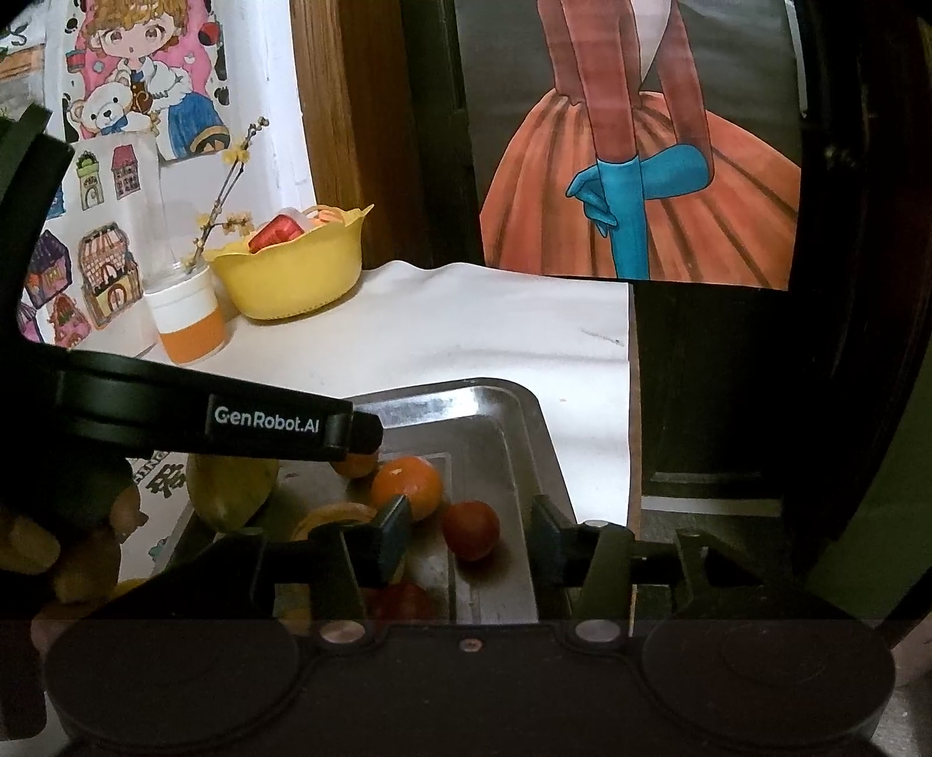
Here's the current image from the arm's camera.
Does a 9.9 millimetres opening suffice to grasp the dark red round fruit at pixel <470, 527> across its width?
Nope.
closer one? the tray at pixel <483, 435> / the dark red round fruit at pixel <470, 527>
The nearer one is the dark red round fruit.
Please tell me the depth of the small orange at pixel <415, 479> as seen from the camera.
The depth is 189 millimetres.
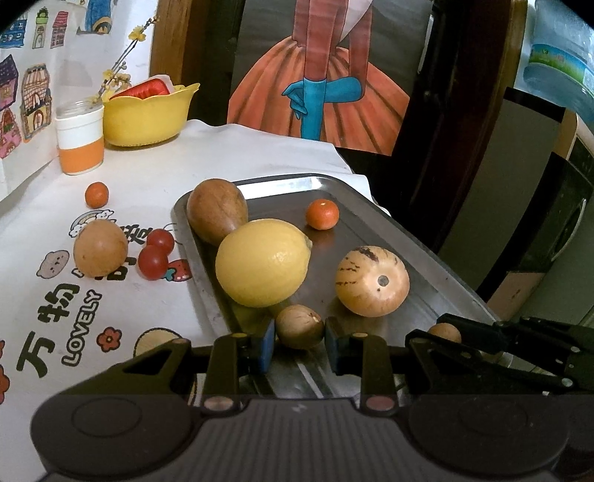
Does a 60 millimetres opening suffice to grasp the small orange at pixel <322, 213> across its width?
Yep.
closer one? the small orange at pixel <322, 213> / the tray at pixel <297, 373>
The nearer one is the tray.
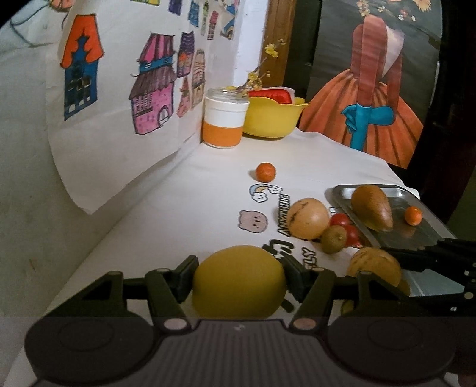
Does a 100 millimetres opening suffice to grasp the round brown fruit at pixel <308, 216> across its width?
Yep.
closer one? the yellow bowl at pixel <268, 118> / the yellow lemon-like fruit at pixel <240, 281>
The nearer one is the yellow lemon-like fruit.
